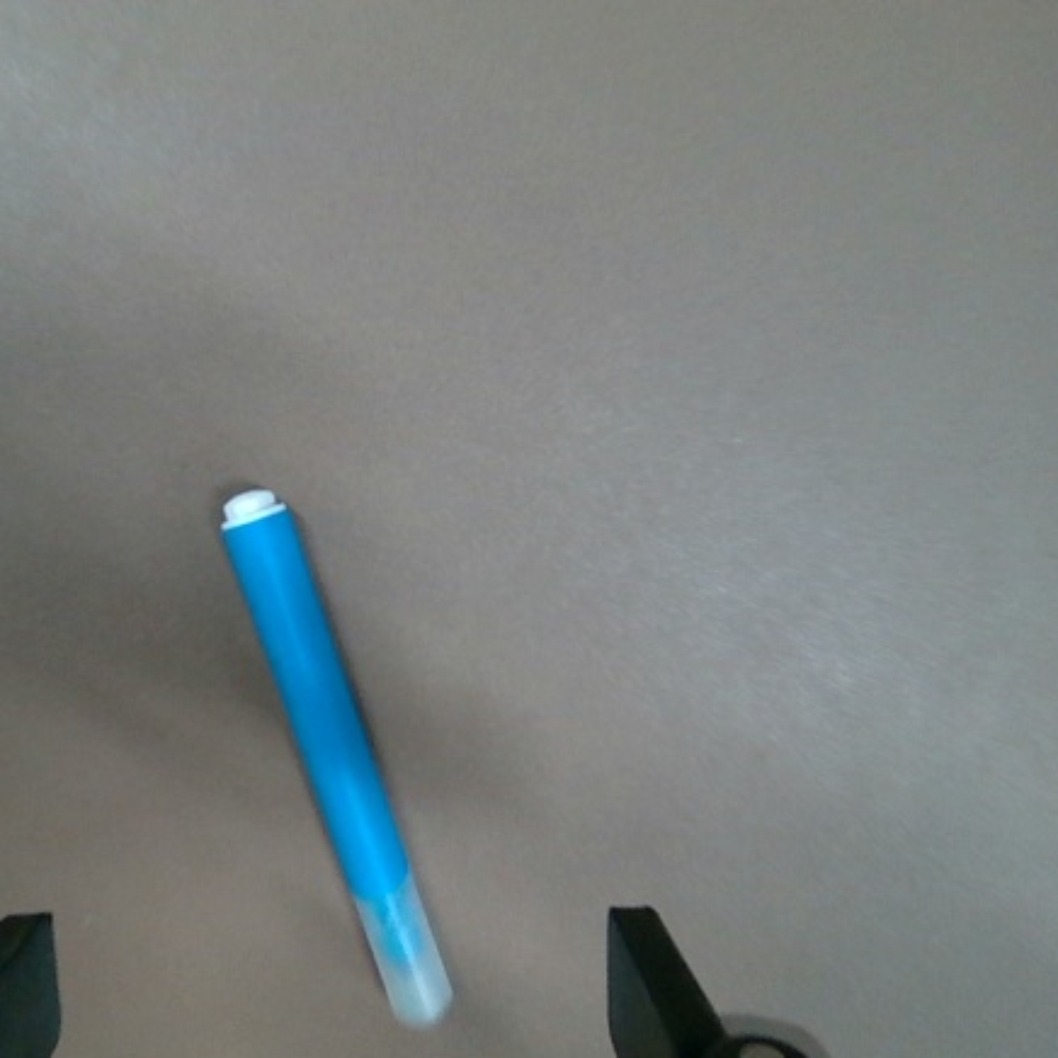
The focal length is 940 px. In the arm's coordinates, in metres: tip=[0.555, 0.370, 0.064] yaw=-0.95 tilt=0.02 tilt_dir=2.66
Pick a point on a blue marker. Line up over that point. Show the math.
Blue marker: pixel (328, 729)
Going straight down, the gripper lands at: (348, 815)
Offset right in the image ~ -0.003 m
Offset up in the image ~ 0.021 m
Image right, in the arm's axes = (cos(yaw), sin(yaw)) = (cos(-0.95), sin(-0.95)) = (0.582, -0.813)
Image up, in the arm's axes = (-sin(yaw), cos(yaw)) = (0.813, 0.582)
Move = offset right * image right + offset up * image up = -0.003 * (0.582, -0.813) + 0.021 * (0.813, 0.582) = (0.015, 0.015) m
New position = tip + move = (0.555, 0.370) + (0.015, 0.015) = (0.570, 0.385) m
Length of the move = sqrt(0.015**2 + 0.015**2) = 0.021 m
Lined up before the move (within 0.02 m)? 0.021 >= 0.02, so no
